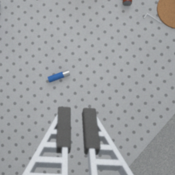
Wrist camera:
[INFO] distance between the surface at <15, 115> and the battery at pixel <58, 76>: 5.3 in
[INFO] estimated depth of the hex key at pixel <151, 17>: 17.3 in
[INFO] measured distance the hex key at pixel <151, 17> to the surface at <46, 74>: 10.9 in
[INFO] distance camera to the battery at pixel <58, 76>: 15.5 in
